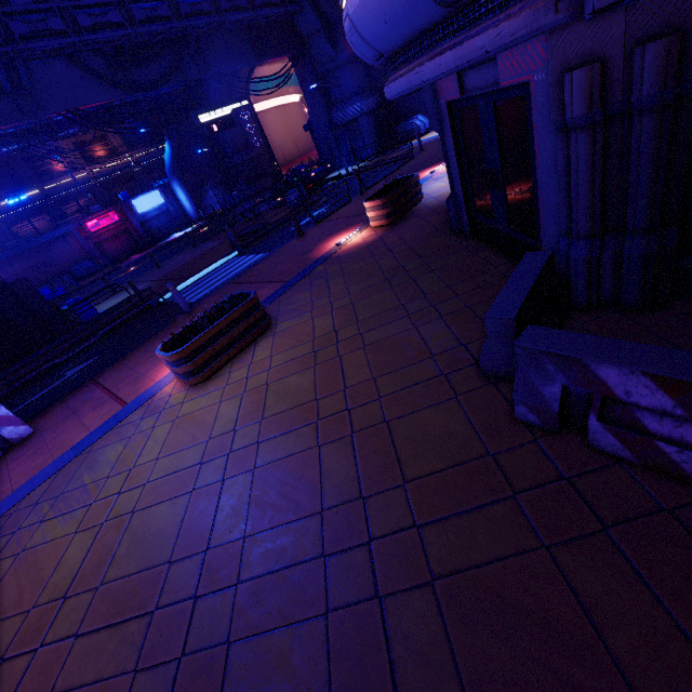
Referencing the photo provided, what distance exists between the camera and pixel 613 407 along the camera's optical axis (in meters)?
2.77

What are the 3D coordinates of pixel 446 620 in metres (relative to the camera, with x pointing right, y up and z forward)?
(0.71, -1.94, 2.46)

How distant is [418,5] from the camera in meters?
3.42

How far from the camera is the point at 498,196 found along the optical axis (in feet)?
19.2

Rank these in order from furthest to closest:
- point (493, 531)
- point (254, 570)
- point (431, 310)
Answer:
1. point (431, 310)
2. point (254, 570)
3. point (493, 531)

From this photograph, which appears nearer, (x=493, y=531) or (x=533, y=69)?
(x=493, y=531)

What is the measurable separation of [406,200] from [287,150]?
4178cm

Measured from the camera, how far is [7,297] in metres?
13.2

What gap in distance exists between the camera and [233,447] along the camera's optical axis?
4859mm

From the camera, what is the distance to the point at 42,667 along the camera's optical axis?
328 centimetres

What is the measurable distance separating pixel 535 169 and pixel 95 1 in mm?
20340

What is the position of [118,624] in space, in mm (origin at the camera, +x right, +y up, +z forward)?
(-2201, -2692, 3346)

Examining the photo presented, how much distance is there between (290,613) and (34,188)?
4794 cm

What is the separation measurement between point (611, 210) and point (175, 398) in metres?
7.32

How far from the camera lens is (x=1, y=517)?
5.58 m

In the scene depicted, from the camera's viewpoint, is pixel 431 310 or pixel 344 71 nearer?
pixel 431 310

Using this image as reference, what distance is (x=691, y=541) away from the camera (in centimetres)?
231

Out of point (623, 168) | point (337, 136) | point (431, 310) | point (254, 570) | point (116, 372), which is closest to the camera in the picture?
point (254, 570)

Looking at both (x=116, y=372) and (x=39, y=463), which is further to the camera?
(x=116, y=372)

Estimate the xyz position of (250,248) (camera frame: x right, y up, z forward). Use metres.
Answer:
(-4.65, 4.75, 16.80)

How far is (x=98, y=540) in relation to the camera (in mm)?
4359

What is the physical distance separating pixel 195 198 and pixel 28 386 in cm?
3397

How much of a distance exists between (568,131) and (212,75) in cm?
2645
